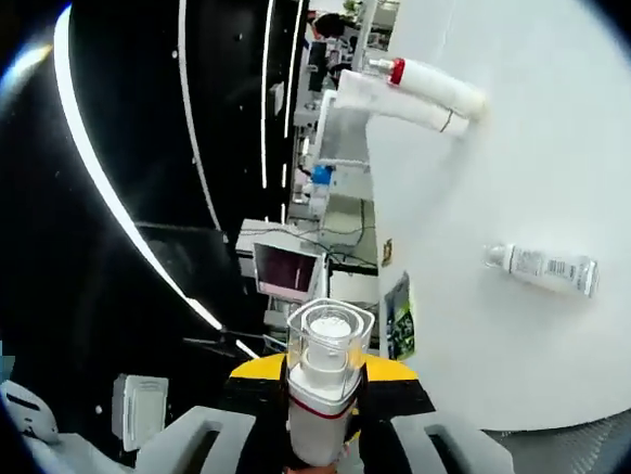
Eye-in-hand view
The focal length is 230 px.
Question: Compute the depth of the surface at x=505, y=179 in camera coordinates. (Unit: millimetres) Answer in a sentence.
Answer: Relative to the camera, the surface at x=505, y=179 sits at a depth of 176 mm.

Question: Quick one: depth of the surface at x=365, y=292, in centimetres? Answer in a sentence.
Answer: In camera coordinates, the surface at x=365, y=292 has a depth of 198.6 cm.

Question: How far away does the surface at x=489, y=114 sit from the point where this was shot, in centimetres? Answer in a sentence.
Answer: The distance from the camera to the surface at x=489, y=114 is 19.3 cm.

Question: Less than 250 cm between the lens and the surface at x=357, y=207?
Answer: nope

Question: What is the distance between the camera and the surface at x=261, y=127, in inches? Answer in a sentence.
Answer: The distance between the lens and the surface at x=261, y=127 is 174.1 in.

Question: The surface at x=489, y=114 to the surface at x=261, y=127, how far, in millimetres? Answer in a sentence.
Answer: The estimated distance from the surface at x=261, y=127 to the surface at x=489, y=114 is 4955 mm.

